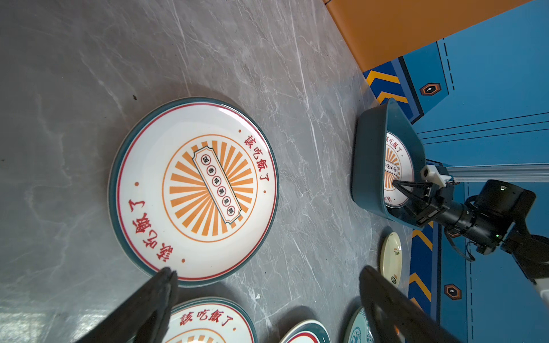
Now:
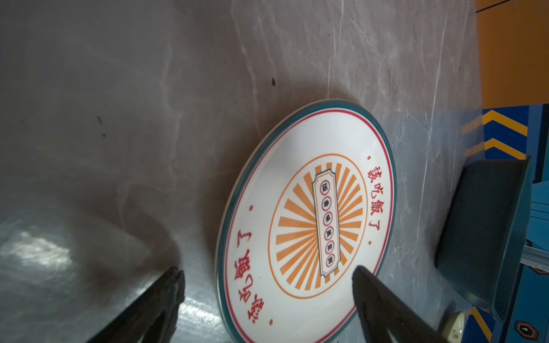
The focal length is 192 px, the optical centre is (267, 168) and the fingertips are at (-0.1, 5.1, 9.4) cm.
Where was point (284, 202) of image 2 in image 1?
[169, 176]
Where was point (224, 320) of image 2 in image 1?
[132, 260]
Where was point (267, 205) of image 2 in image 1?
[153, 180]
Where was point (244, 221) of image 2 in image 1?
[133, 193]
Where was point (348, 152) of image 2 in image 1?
[219, 131]
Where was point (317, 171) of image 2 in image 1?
[194, 149]
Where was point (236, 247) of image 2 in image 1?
[130, 211]
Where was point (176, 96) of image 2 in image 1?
[53, 124]
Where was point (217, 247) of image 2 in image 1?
[109, 212]
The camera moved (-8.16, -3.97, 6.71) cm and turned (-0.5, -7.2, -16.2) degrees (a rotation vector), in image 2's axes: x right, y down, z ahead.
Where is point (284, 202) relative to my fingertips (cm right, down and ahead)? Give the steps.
In image 1: (169, 176)
Lens distortion: small
With the camera's turn undone = (169, 176) rotated by (0.5, 7.2, 16.2) degrees = (199, 151)
Shift in x = 199 − 284 = -85 px
Pixels from centre = 199 − 267 = -68 px
Depth = (focal length × move right − pixels from centre × move ahead) / shift = (192 × (-8.16) − (-68) × 6.71) / (-85) = (-1566.72 − (-456.28)) / (-85) = -1110.44 / (-85) = 13.1 cm
Right of the camera = (x − centre x) × depth / focal length = (284 − 267) × 13.1 / 192 = 1.2 cm
Down from the camera = (y − centre y) × depth / focal length = (202 − 168) × 13.1 / 192 = 2.3 cm
From the fingertips = (right, down, depth) − fingertips = (1.2, 2.3, 13.1) − (-0.1, 5.1, 9.4) = (1.3, -2.8, 3.7) cm
Between the fingers? no
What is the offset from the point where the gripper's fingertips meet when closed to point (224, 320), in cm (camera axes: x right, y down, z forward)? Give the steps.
In image 1: (132, 260)
Lens distortion: small
With the camera's turn undone = (132, 260) rotated by (0.5, 7.2, 16.2) degrees = (148, 216)
Shift in y = 216 − 320 = -104 px
Pixels from centre = 216 − 168 = 48 px
Depth = (focal length × move down − pixels from centre × move ahead) / shift = (192 × (-3.97) − 48 × 6.71) / (-104) = (-762.24 − 322.08) / (-104) = -1084.32 / (-104) = 10.4 cm
Right of the camera ≈ -2.4 cm
Down from the camera ≈ 7.7 cm
From the fingertips = (right, down, depth) − fingertips = (-2.4, 7.7, 10.4) − (-0.1, 5.1, 9.4) = (-2.3, 2.6, 1.0) cm
Between the fingers? no
